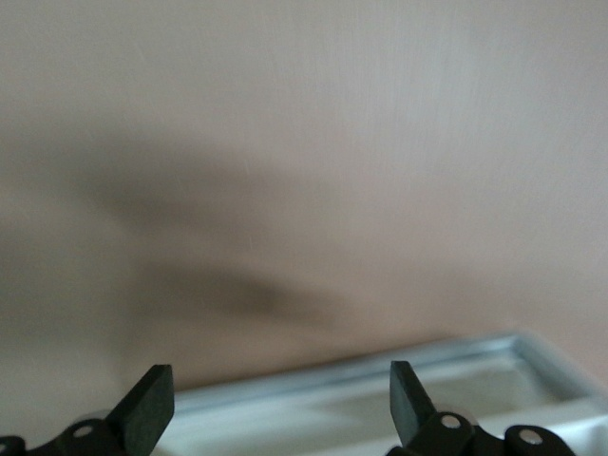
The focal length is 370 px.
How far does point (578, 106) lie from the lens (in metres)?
0.20

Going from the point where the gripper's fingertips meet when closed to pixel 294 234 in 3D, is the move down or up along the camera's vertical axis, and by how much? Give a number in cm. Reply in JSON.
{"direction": "up", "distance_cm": 6.1}

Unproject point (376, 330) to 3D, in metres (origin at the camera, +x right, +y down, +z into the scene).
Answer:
(0.046, 0.064, 0.240)

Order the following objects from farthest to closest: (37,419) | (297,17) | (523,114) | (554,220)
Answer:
(37,419) → (554,220) → (523,114) → (297,17)

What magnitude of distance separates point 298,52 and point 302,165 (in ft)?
0.19

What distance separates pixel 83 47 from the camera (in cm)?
18.2

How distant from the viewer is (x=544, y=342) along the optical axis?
0.25 meters

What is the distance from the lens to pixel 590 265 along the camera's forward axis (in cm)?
23.5

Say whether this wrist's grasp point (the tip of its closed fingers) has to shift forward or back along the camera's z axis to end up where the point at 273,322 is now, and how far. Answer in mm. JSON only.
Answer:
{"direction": "forward", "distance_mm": 70}

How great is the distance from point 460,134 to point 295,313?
14.3 centimetres

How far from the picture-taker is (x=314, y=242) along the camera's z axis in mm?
220

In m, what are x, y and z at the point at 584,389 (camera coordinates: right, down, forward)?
(0.147, 0.084, 0.194)

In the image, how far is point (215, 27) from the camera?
0.599 ft

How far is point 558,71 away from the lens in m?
0.20

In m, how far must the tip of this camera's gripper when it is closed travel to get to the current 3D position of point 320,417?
0.08

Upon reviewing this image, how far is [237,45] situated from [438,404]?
0.23 metres

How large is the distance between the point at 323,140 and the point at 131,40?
10.9 centimetres

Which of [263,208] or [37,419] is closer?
[263,208]

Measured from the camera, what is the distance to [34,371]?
0.24m

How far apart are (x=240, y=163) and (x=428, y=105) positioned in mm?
108

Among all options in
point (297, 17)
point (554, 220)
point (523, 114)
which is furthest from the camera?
point (554, 220)

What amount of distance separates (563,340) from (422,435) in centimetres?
21.3

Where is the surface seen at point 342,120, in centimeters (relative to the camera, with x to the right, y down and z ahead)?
(1.9, -6.1, 19.9)

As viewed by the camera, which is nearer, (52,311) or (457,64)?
(457,64)

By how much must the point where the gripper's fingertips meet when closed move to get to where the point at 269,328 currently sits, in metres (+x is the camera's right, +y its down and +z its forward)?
(-0.014, -0.001, 0.071)

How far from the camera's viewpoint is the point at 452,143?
0.677 feet

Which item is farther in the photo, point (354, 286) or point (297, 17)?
point (354, 286)
